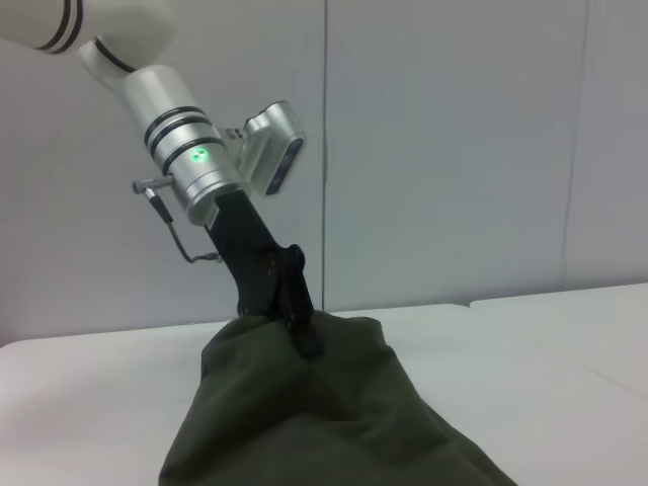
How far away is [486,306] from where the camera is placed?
88.7cm

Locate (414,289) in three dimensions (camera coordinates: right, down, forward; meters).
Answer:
(0.123, 0.065, 0.893)

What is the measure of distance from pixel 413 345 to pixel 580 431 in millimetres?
236

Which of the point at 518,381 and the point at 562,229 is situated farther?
the point at 562,229

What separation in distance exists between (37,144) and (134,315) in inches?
9.05

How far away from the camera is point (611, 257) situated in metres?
1.003

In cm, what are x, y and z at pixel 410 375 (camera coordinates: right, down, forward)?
(8.3, 13.5, 63.6)

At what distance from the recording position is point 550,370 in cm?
65.5

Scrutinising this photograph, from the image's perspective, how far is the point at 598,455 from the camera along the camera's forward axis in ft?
1.580

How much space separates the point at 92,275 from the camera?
0.745 m

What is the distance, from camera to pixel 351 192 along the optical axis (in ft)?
2.728

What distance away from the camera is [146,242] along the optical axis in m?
0.757

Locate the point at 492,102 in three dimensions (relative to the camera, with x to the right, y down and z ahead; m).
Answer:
(0.230, -0.201, 0.874)

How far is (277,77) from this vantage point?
0.769 metres

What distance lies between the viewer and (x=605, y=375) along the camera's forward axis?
0.641 meters

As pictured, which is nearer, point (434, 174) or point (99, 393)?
point (99, 393)

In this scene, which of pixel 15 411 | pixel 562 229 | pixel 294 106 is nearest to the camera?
pixel 15 411

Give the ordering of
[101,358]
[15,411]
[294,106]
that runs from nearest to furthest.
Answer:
[15,411] < [101,358] < [294,106]

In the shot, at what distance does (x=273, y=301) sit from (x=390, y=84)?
0.451 meters

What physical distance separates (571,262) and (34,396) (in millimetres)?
780

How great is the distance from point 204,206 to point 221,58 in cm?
33.1

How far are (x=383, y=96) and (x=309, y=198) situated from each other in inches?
6.63

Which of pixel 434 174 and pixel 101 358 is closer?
pixel 101 358
